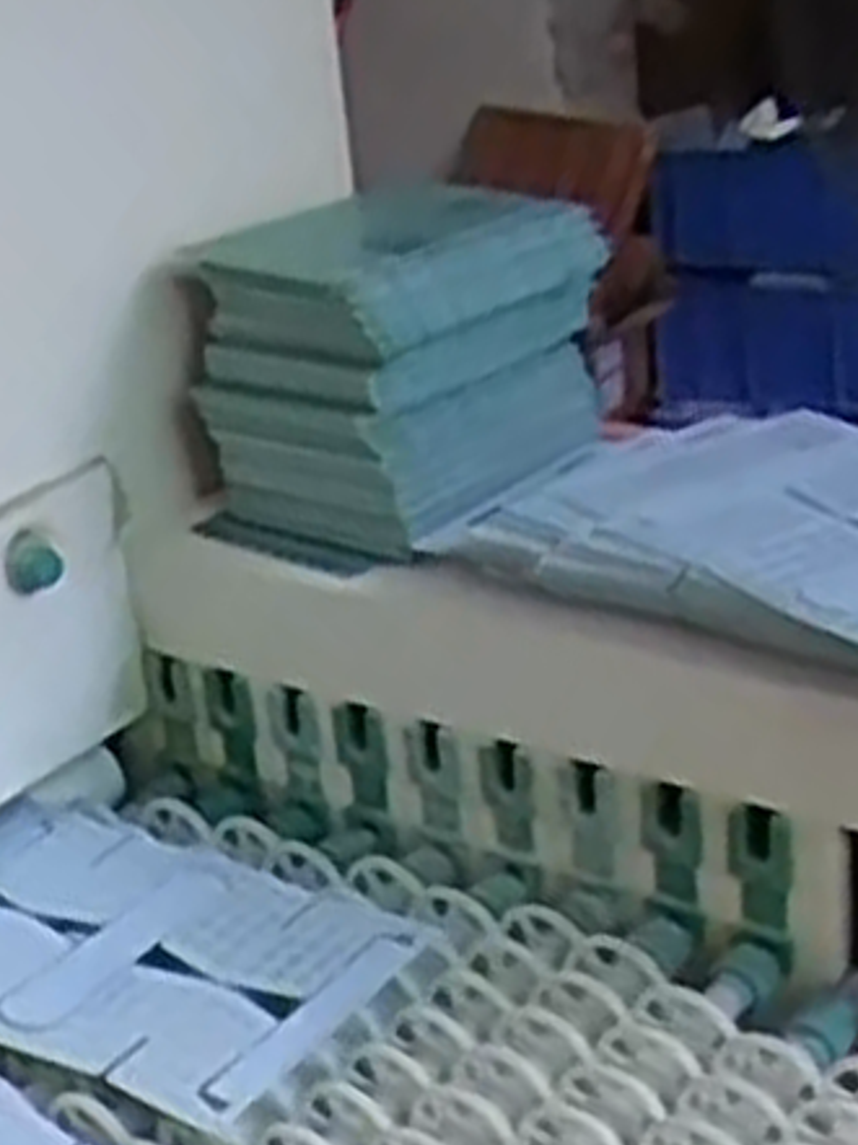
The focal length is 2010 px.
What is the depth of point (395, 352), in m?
0.806
